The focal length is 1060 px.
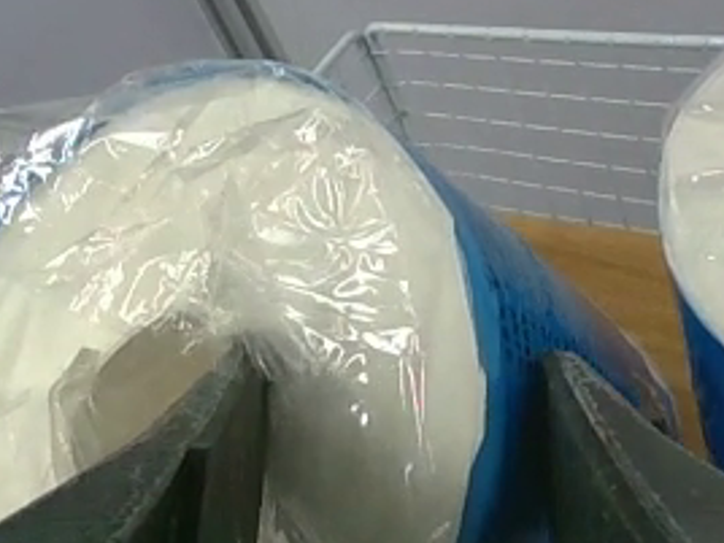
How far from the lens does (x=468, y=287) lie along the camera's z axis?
141 mm

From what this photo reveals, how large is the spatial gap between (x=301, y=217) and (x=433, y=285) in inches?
0.93

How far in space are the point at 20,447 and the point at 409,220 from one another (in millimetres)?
66

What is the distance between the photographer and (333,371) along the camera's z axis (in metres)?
0.14

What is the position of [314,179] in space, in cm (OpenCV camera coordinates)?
(-0.7, -1.4, 15.6)

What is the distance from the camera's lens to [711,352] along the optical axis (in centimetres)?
15.0

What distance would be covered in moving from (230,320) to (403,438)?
0.103 ft

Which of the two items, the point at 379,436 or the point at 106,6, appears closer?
the point at 379,436

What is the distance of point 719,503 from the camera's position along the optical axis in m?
0.09

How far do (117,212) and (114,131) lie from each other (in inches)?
0.74

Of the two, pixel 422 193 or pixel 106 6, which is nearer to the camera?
pixel 422 193

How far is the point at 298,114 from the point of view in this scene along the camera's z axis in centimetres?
16.5

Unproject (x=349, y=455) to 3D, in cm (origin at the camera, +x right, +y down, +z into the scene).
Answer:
(-0.1, 2.4, 14.0)

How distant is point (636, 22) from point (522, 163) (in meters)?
0.15

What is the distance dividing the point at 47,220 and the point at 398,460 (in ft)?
0.25

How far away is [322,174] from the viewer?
0.512ft

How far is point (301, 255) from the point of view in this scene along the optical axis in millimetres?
151

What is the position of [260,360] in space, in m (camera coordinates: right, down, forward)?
(-0.014, 0.012, 0.147)

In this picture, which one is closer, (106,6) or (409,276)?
(409,276)

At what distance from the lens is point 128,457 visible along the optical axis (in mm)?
106

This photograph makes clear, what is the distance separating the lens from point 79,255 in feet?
0.55
